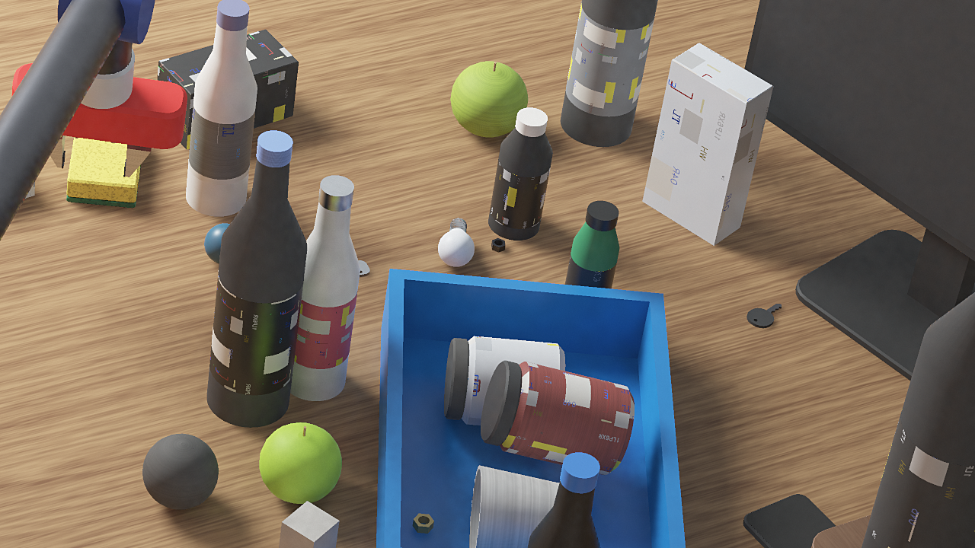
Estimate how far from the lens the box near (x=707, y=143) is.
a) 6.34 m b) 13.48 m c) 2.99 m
c) 2.99 m
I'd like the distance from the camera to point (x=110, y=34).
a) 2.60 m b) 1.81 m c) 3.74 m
a) 2.60 m
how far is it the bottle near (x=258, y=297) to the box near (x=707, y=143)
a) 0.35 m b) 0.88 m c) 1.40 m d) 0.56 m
d) 0.56 m
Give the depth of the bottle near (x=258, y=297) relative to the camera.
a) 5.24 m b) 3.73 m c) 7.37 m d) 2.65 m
d) 2.65 m
